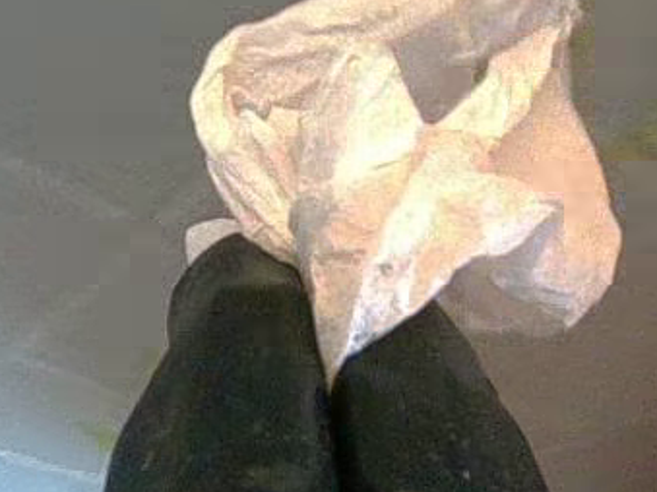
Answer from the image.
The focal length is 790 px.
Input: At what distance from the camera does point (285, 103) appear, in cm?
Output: About 9.1 centimeters
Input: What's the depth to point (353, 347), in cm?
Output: About 6.4 centimeters
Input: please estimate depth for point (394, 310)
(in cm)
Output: About 6.7 centimeters
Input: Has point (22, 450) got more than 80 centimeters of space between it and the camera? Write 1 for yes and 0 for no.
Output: 0
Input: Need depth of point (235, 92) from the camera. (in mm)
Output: About 93 millimeters
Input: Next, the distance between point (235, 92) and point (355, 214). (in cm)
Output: About 3.0 centimeters
